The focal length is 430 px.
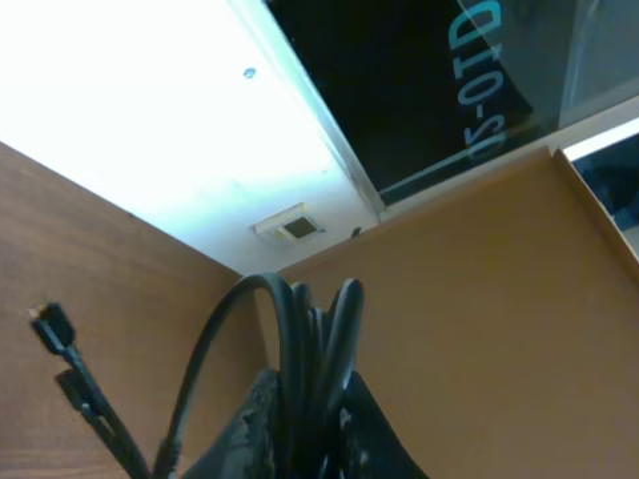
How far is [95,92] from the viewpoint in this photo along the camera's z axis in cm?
55.8

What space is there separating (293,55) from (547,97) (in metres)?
0.565

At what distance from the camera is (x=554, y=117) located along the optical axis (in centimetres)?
94.6

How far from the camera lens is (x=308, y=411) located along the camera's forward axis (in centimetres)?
8.5

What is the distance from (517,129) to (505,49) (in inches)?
9.73

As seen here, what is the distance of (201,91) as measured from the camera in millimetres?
603

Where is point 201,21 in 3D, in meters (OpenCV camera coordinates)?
(-0.143, -0.264, 0.521)

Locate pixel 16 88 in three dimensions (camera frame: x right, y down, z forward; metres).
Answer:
(-0.371, -0.185, 0.523)

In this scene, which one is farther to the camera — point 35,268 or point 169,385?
point 169,385

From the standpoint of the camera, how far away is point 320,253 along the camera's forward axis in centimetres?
111.8

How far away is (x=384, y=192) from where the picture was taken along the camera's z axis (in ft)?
3.383

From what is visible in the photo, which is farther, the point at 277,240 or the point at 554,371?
the point at 277,240

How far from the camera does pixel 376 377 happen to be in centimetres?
94.5

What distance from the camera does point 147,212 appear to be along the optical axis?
0.792 metres

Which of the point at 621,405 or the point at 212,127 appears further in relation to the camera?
the point at 621,405

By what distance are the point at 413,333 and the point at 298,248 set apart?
1.099 ft

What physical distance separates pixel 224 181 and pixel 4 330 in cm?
40.8
